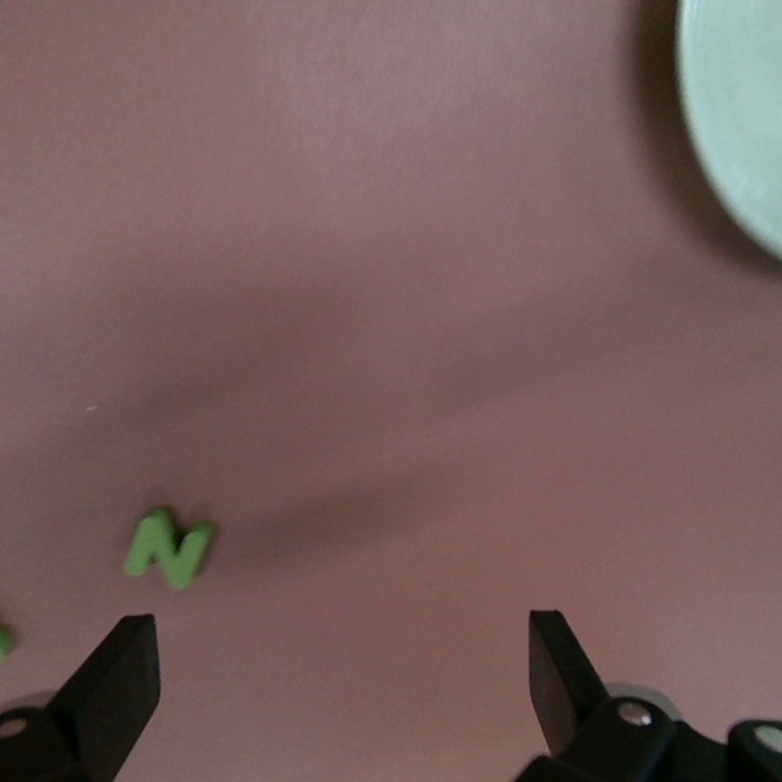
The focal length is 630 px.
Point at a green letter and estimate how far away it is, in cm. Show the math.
Location: (158, 541)
Edge pixels: (135, 538), (200, 560)
Span in the image = √((200 − 135)² + (560 − 538)²) = 69 px
Actual span ≈ 3.0 cm
Depth = focal length × actual span / span in the image = 630 × 3.0 / 69 = 27.4 cm
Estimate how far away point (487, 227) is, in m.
0.255
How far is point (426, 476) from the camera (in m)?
0.289
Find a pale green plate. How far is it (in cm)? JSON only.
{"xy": [766, 65], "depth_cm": 24.0}
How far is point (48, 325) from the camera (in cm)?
25.1
